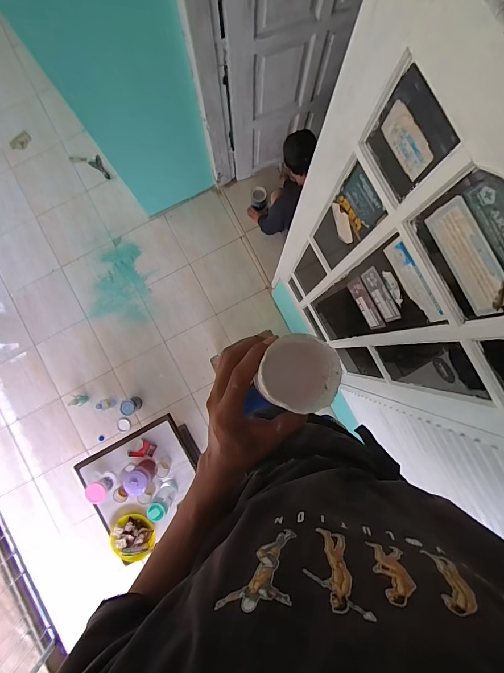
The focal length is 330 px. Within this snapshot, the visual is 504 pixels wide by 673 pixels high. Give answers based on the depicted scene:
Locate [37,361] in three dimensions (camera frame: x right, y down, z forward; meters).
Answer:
(-1.470, 0.170, 2.279)

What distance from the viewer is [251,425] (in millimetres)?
308

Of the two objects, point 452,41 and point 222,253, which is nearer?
point 452,41

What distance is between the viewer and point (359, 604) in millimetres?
208

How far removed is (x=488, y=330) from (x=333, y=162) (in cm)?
42.8

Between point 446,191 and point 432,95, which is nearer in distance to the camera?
point 432,95

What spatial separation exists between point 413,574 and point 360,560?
3.5 centimetres

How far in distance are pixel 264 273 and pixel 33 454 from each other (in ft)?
6.907

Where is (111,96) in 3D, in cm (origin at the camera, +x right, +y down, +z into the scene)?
(-62.7, -106.7, 147.9)

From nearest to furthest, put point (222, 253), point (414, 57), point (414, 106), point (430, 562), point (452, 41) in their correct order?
1. point (430, 562)
2. point (452, 41)
3. point (414, 57)
4. point (414, 106)
5. point (222, 253)

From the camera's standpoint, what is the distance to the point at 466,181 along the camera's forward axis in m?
0.407

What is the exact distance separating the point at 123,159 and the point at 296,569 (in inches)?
77.01

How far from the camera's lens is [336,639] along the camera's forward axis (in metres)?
0.189

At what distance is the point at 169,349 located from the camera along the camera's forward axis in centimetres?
229.5

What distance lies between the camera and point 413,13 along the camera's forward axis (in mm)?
353

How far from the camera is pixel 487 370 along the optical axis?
539mm

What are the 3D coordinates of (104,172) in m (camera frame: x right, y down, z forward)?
(-0.964, -1.076, 2.178)

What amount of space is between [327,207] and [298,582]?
750 mm

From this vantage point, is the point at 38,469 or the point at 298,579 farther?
the point at 38,469

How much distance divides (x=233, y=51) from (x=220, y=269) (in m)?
1.220

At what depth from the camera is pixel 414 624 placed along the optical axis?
0.196m

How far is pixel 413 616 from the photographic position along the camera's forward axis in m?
0.201

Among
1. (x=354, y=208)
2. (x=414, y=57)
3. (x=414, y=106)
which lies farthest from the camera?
(x=354, y=208)
